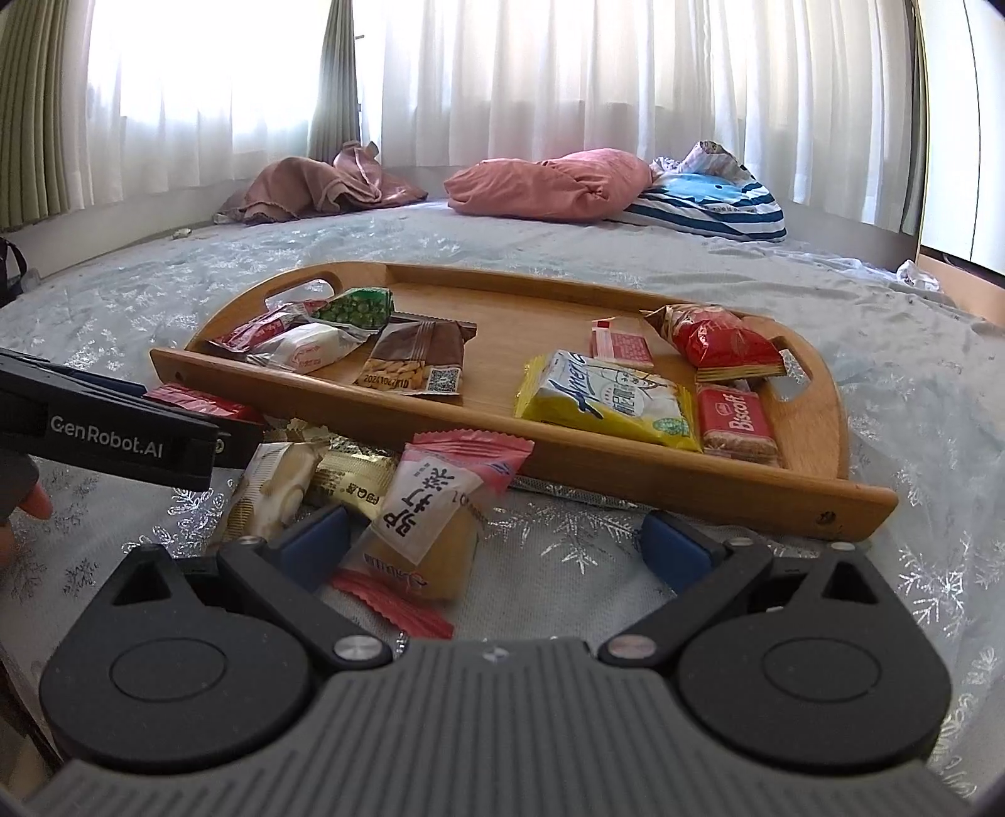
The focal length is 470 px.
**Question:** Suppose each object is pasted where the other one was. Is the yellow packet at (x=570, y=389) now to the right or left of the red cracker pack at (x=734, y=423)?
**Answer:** right

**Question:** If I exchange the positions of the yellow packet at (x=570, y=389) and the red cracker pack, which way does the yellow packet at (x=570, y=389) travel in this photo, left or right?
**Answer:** right

